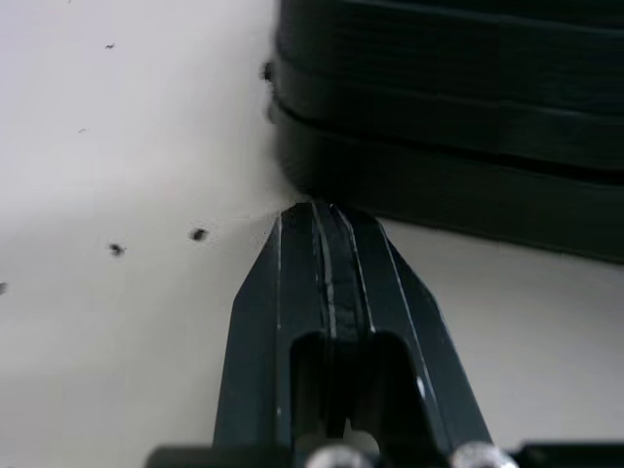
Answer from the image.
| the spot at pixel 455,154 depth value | 7.5 cm |
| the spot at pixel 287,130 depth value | 8.5 cm |
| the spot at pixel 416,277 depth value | 6.6 cm |
